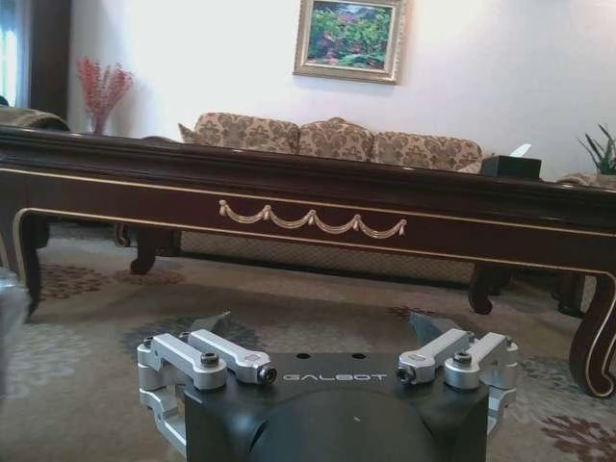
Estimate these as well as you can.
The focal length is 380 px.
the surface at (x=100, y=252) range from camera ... 79.9 inches
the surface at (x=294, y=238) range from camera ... 36.2 inches
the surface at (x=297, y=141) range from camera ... 105.4 inches
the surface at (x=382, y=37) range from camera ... 111.5 inches
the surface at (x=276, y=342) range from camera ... 41.9 inches
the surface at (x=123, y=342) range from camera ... 37.8 inches
